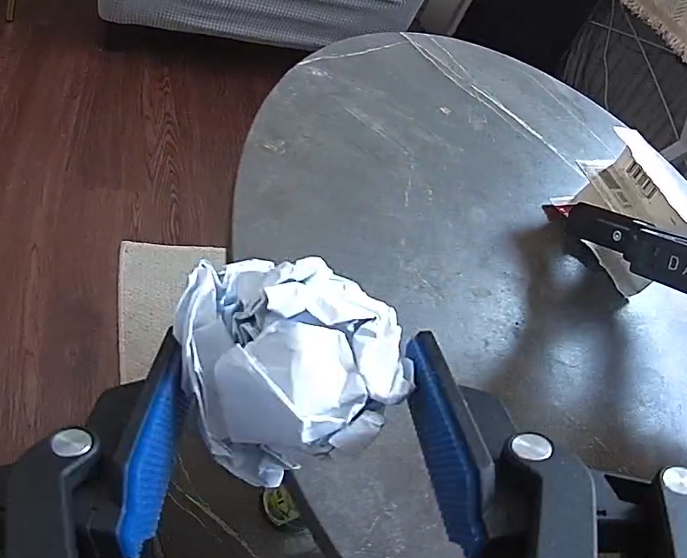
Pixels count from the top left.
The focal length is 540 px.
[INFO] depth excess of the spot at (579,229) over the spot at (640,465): 2.2 inches
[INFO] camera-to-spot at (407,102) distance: 12.0 inches
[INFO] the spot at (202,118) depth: 39.6 inches
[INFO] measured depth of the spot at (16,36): 36.5 inches
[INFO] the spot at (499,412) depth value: 3.8 inches
